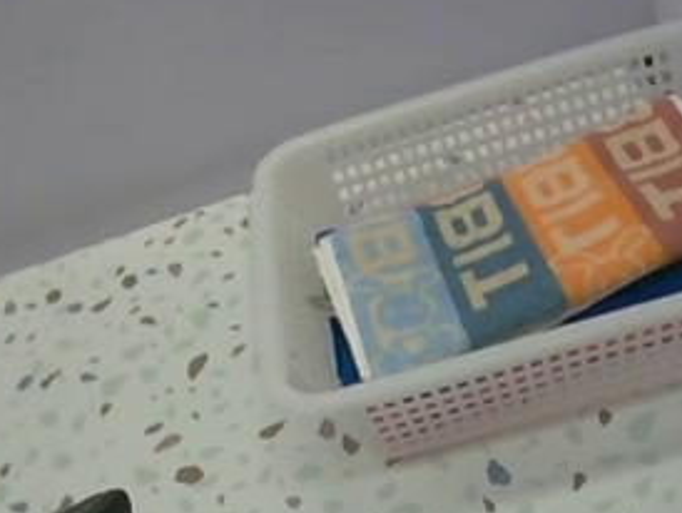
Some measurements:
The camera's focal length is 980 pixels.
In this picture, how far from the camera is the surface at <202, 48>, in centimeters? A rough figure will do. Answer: 84 cm.
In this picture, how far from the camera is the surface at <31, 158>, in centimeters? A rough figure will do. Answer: 88 cm.
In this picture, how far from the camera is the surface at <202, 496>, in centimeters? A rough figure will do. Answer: 63 cm.
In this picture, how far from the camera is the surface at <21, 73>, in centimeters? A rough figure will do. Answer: 84 cm.
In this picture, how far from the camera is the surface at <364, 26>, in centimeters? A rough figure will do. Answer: 85 cm.
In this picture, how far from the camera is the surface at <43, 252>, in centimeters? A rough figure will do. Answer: 94 cm.
